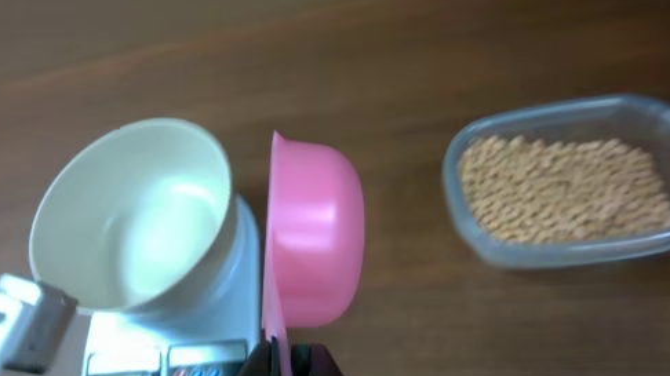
Q1. Give me the depth of the spot at (188,139). Give it in m. Leave out the unit.
A1. 0.365

Q2. Estimate the camera's range to the spot at (232,123). Give it in m. Leave out the unit.
A2. 0.497

Q3. Work out whether the spot at (93,44) or the spot at (86,300) is the more distant one.
A3. spot at (93,44)

Q4. Does the spot at (622,203) fall at a range of less than 0.8 metres from the camera? Write 1 for yes and 0 for no.
A4. 1

Q5. How far away from the viewer does the spot at (97,287) sit? Give it in m. Leave out the unit.
A5. 0.348

